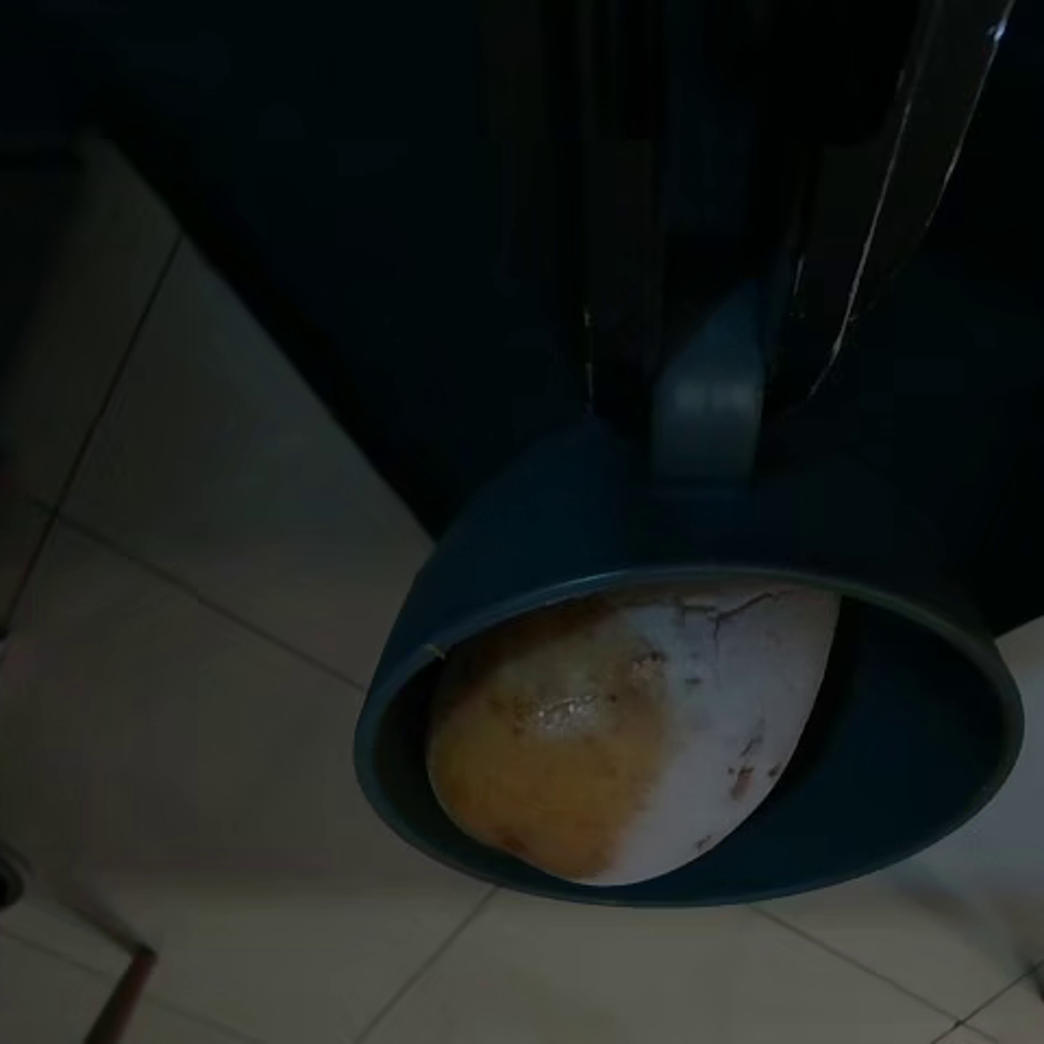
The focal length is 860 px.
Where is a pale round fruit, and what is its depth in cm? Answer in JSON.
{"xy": [627, 729], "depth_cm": 10.5}
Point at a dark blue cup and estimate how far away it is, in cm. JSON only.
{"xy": [910, 729], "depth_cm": 13.1}
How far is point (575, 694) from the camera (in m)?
0.104
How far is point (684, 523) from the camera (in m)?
0.079
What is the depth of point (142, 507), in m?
0.875
